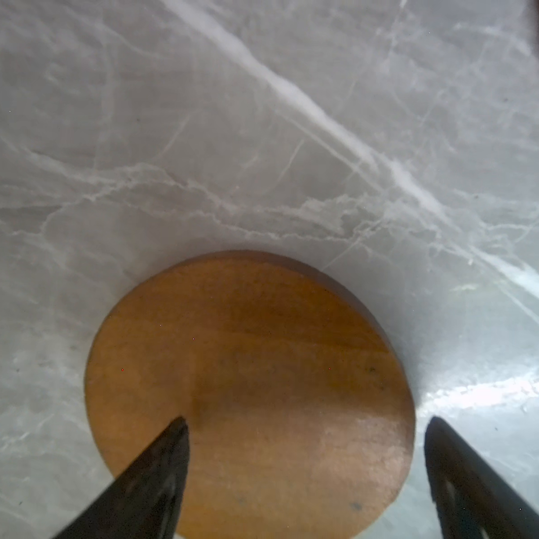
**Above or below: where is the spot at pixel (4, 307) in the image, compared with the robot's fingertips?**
above

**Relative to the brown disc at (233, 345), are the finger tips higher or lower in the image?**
lower

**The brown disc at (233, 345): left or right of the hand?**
left

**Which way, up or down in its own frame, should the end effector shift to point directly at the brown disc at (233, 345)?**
up

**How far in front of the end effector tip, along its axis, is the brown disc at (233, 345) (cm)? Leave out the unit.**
1.1

